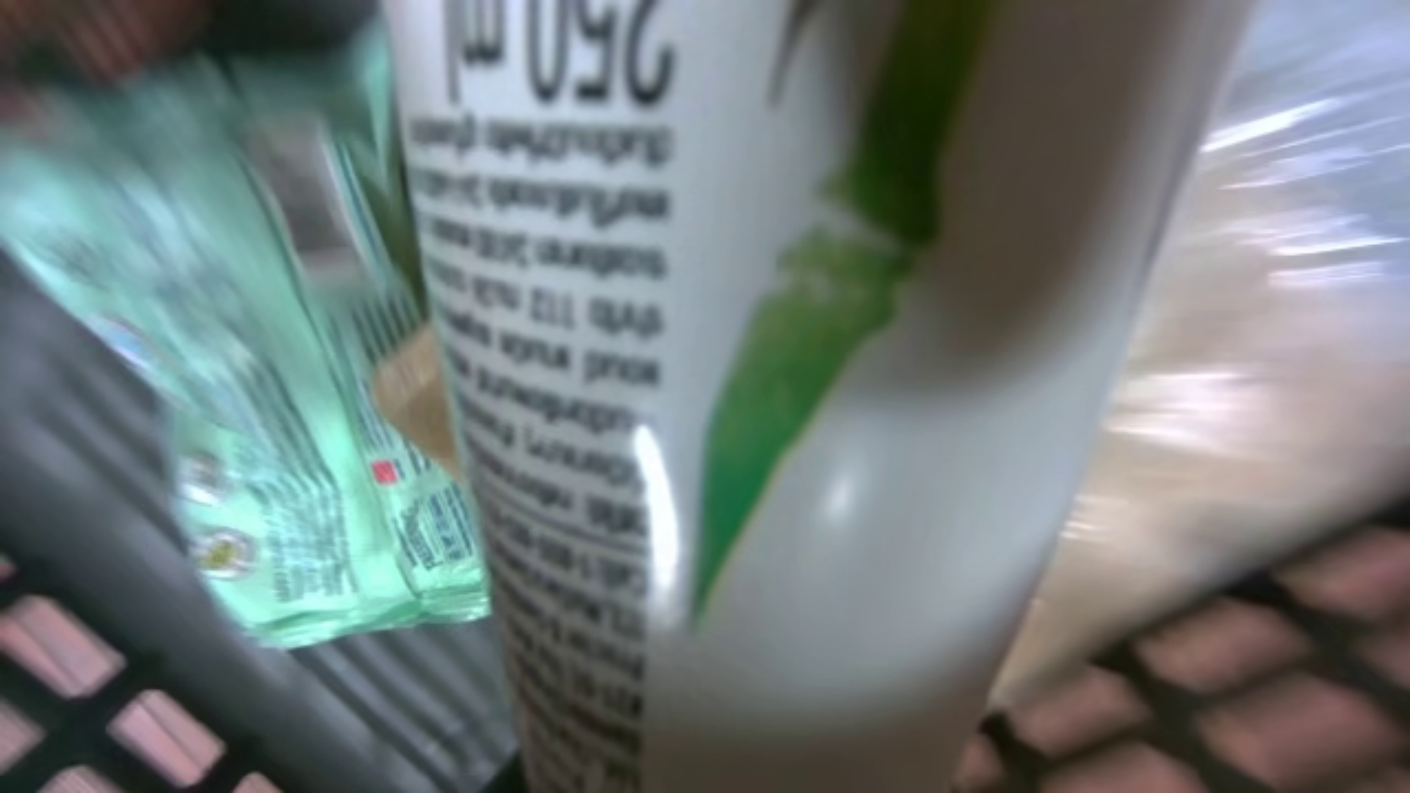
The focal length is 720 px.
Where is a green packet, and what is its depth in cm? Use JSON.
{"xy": [208, 216], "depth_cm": 13.6}
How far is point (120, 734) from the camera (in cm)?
18.0
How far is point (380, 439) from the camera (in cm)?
16.0
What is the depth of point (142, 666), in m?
0.191
